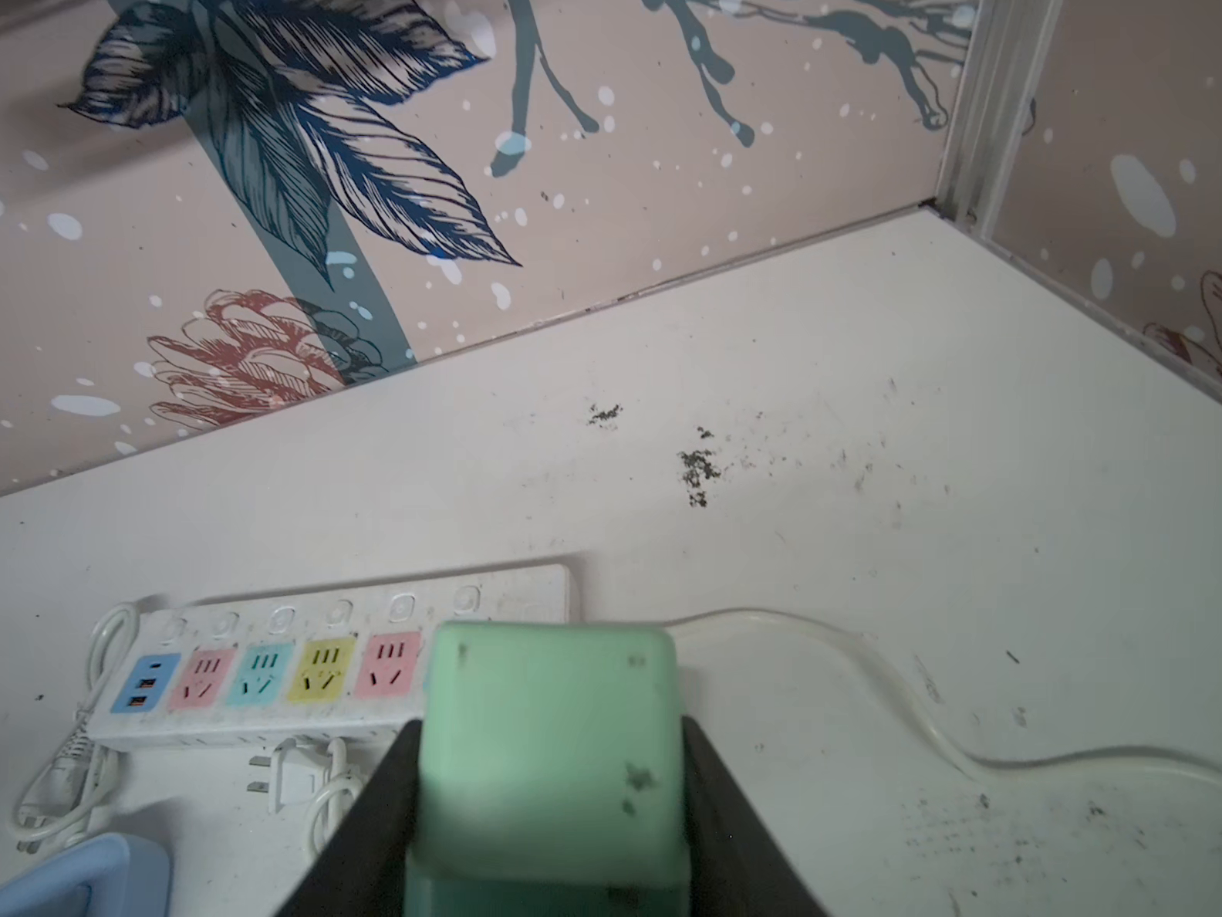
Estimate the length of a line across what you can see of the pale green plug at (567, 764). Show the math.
True span ≈ 3.9 cm
Edges: (419, 761), (683, 768)
Span in pixels = √((683 − 419)² + (768 − 761)²) = 264 px
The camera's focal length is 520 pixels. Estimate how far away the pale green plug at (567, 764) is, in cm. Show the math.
Distance = focal length × true span ÷ span in pixels = 520 × 3.9 ÷ 264 = 7.7 cm
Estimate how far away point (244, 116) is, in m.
0.429
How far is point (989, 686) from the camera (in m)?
0.235
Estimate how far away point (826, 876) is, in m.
0.208
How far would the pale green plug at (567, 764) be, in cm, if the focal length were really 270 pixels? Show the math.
Distance = focal length × true span ÷ span in pixels = 270 × 3.9 ÷ 264 = 4.0 cm
